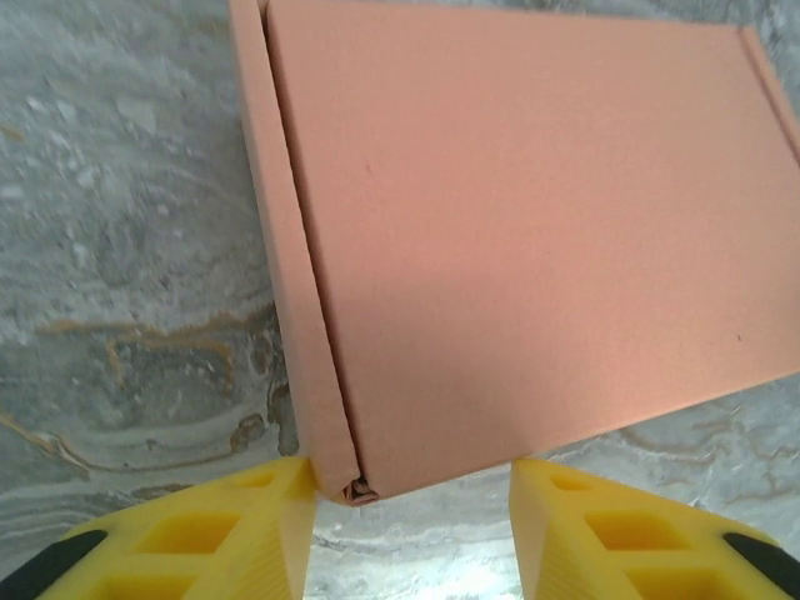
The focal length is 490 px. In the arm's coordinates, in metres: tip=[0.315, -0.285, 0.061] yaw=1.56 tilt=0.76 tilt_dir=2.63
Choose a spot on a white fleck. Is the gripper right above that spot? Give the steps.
White fleck: at (140, 111)
Where the gripper would land: (413, 485)
Offset right in the picture ≈ -0.058 m
Offset up in the picture ≈ 0.089 m
Picture right, in the arm's axes = (cos(yaw), sin(yaw)) = (cos(1.56), sin(1.56)) = (0.011, 1.000)
Picture up, in the arm's axes = (-sin(yaw), cos(yaw)) = (-1.000, 0.011)
Move = offset right * picture right + offset up * picture up = -0.058 * (0.011, 1.000) + 0.089 * (-1.000, 0.011) = (-0.090, -0.057) m
Target = tip + move = (0.315, -0.285) + (-0.090, -0.057) = (0.225, -0.342) m
Length of the move = sqrt((-0.090)^2 + (-0.057)^2) = 0.107 m
Lined up (within 0.02 m)? 0.107 >= 0.02, so no
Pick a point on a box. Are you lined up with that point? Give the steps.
Box: at (531, 213)
Where the gripper would land: (413, 485)
Offset right in the picture ≈ 0.024 m
Offset up in the picture ≈ 0.055 m
Picture right, in the arm's axes = (cos(yaw), sin(yaw)) = (cos(1.56), sin(1.56)) = (0.011, 1.000)
Picture up, in the arm's axes = (-sin(yaw), cos(yaw)) = (-1.000, 0.011)
Move = offset right * picture right + offset up * picture up = 0.024 * (0.011, 1.000) + 0.055 * (-1.000, 0.011) = (-0.055, 0.025) m
Target = tip + move = (0.315, -0.285) + (-0.055, 0.025) = (0.260, -0.260) m
Length of the move = sqrt((-0.055)^2 + 0.025^2) = 0.060 m
Lined up (within 0.02 m)? 0.060 >= 0.02, so no
